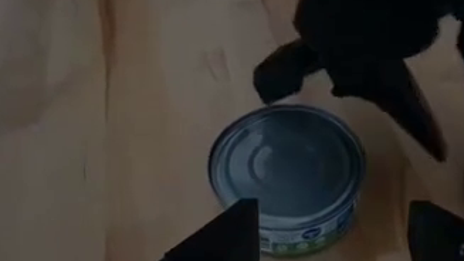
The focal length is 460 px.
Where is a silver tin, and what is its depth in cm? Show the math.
Location: (287, 153)
Edges: (243, 117), (342, 233)
Size in pixels = √((342 - 243)² + (233 - 117)²) = 153 px
Real size ≈ 8.7 cm
Depth = focal length · real size / size in pixels = 460 · 8.7 / 153 = 26.2 cm
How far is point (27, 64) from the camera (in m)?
0.368
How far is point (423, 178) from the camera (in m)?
0.285
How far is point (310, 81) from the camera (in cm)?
34.6
